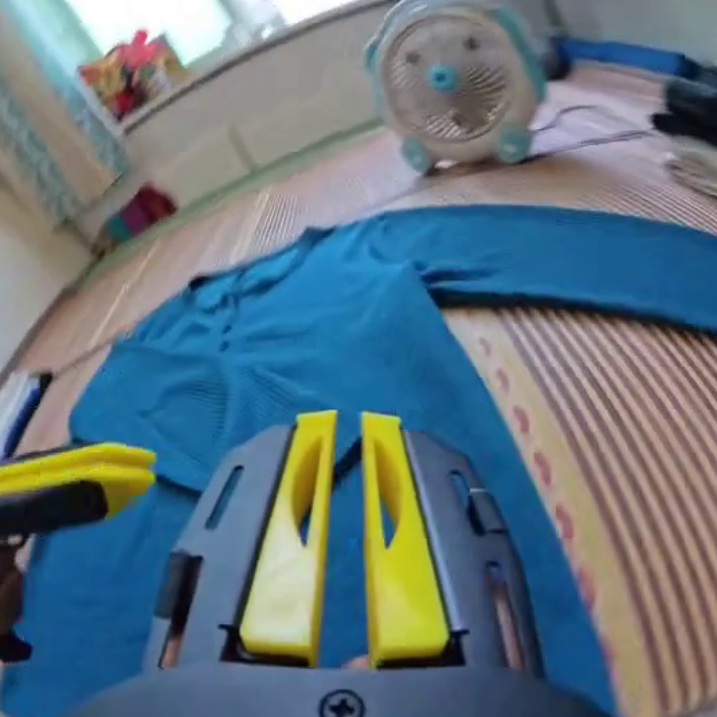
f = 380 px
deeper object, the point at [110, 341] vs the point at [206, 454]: The point at [110, 341]
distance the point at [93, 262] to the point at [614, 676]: 2382 millimetres
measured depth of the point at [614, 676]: 128 millimetres
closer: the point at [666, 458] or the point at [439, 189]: The point at [666, 458]
